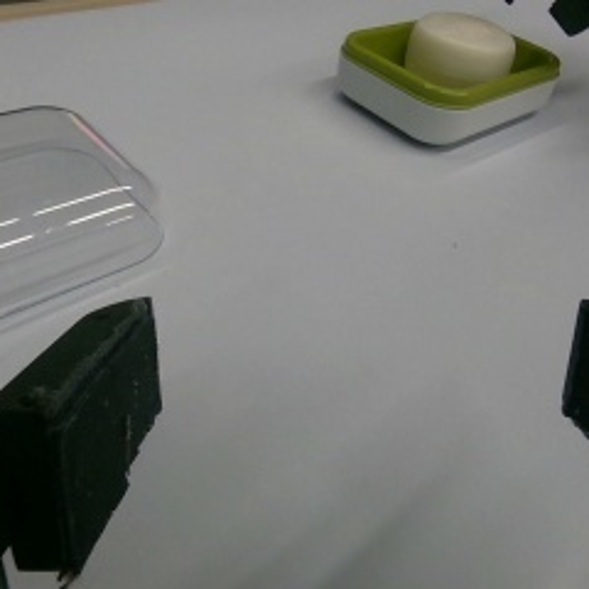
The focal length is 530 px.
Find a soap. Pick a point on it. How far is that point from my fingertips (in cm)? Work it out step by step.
Where the fingertips would meet: at (362, 330), depth ~ 11.4 cm
Soap: at (460, 55), depth ~ 30.9 cm
Forward = object depth - fingertip depth = 30.9 - 11.4 = 19.5 cm
Right of the fingertips ~ 7.4 cm
Down from the fingertips ~ -14.7 cm
Straight-line distance = sqrt(forward**2 + right**2 + down**2) = sqrt(19.5**2 + 7.4**2 + (-14.7)**2) = 25.5 cm
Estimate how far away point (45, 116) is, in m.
0.270
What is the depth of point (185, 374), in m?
0.185
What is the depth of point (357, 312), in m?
0.215
